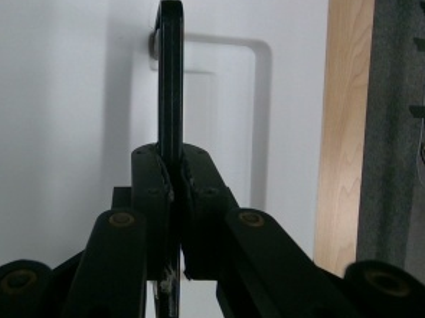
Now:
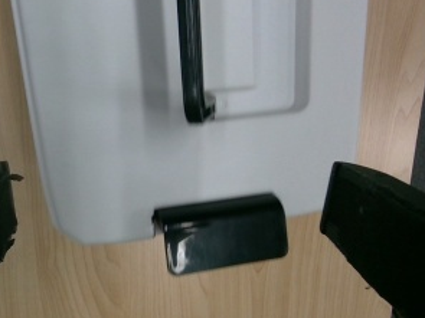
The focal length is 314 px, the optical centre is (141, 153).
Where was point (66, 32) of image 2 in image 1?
[22, 113]
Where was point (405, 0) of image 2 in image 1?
[340, 93]
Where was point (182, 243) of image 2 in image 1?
out of view
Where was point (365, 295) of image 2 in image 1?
out of view
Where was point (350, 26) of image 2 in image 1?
[292, 123]
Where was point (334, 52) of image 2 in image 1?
[279, 145]
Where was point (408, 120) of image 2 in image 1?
[350, 197]
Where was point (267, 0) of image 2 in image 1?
[218, 95]
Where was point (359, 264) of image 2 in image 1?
on the gripper
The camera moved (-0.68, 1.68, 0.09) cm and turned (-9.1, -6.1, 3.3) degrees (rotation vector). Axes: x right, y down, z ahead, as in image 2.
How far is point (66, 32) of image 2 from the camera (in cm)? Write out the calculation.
Same point in image 1: (22, 113)
Lens distortion: small
Corrected for the turn = (22, 113) rotated by (9.1, 6.1, -3.3) degrees = (52, 69)
Parallax in y = 69 − 32 = 37 px
Pixels from centre = 69 − 153 = -84 px
Depth = (focal length × move down − pixels from centre × move ahead) ÷ parallax = (314 × 1.68 − (-84) × 0.09) ÷ 37 = (527.52 − (-7.56)) ÷ 37 = 535.08 ÷ 37 = 14.5 cm
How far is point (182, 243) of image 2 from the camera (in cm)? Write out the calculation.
Same point in image 1: out of view, so can't triangulate
Depth by eye ≈ 15.8 cm
